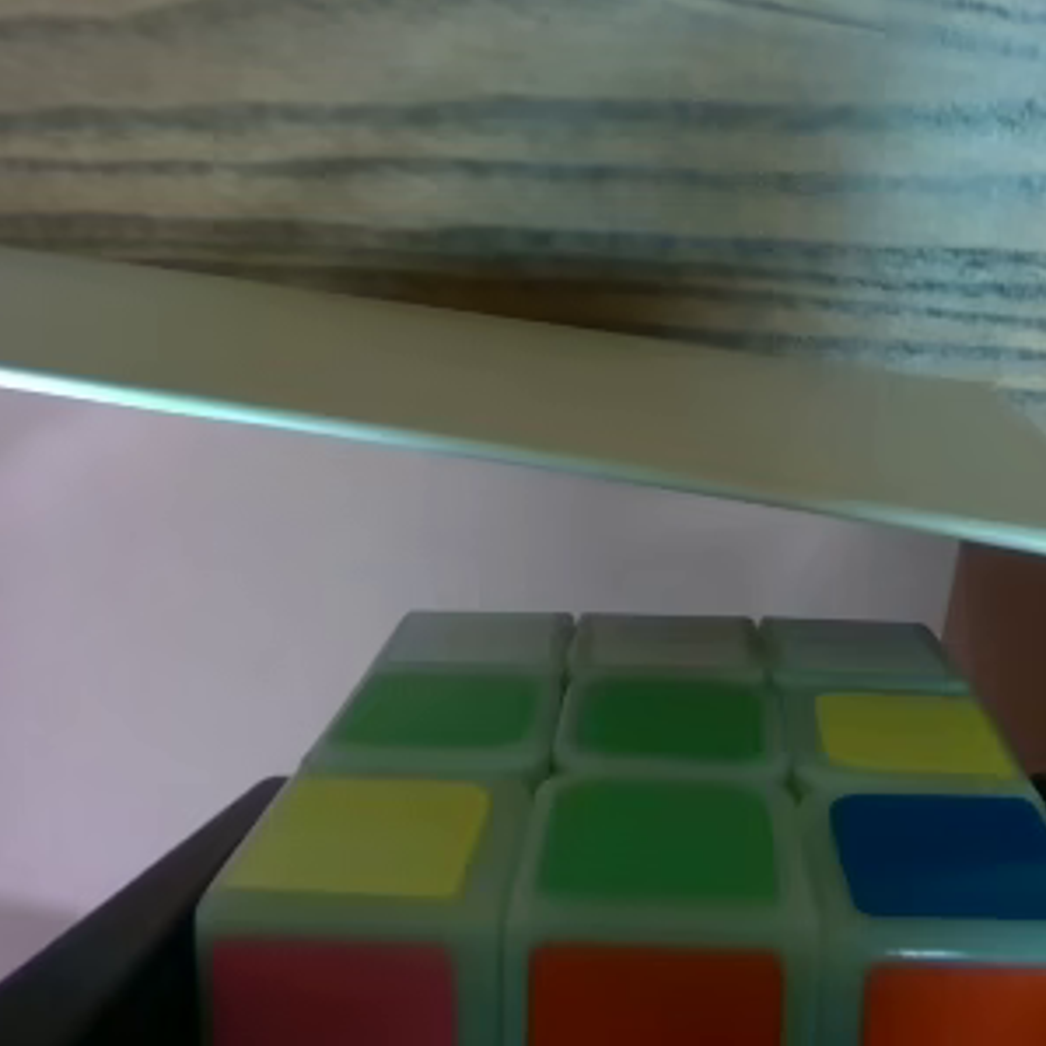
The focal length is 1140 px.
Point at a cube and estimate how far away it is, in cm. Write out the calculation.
Pixel: (655, 914)
Edges: (509, 916), (813, 916)
Size in pixels = 813 - 509 = 304 px
Physical size ≈ 1.8 cm
Distance from the camera = focal length * physical size / size in pixels = 1140 * 1.8 / 304 = 6.8 cm
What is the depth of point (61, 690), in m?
0.21
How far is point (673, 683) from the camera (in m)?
0.10
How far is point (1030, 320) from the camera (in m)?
0.18
